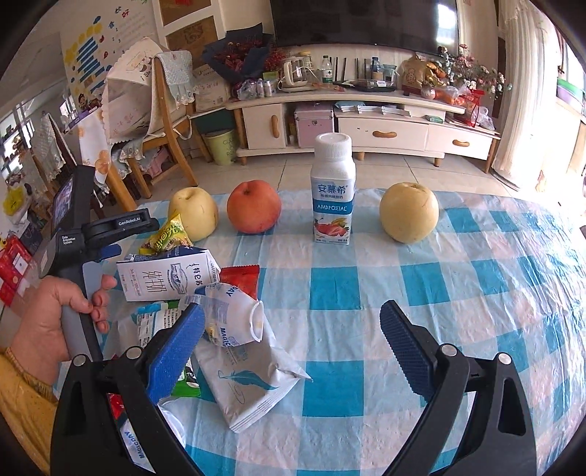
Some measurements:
(1) Which of the two, the red wrapper at (240, 278) or the flattened milk carton, is further from the camera? Use a full sentence.
Solution: Given the red wrapper at (240, 278) and the flattened milk carton, the farther one from the lens is the red wrapper.
(2) Which of the two, the TV cabinet or the yellow snack wrapper at (167, 236), is further from the camera? Use a full sentence.
Solution: Given the TV cabinet and the yellow snack wrapper at (167, 236), the farther one from the lens is the TV cabinet.
(3) Which of the two, the blue checked tablecloth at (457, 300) or the red apple, is further from the camera? Use a full sentence.
Solution: Given the blue checked tablecloth and the red apple, the farther one from the lens is the red apple.
(4) Not the pixel distance, the real one: how far is the blue checked tablecloth from the red wrapper at (240, 278)? Use a full sentence.
Solution: As the crow flies, the blue checked tablecloth to the red wrapper at (240, 278) is 26.8 cm.
(5) Give me the width of the upright yoghurt bottle, please. Use a full sentence.
Solution: Side to side, the width of the upright yoghurt bottle is about 4.8 cm.
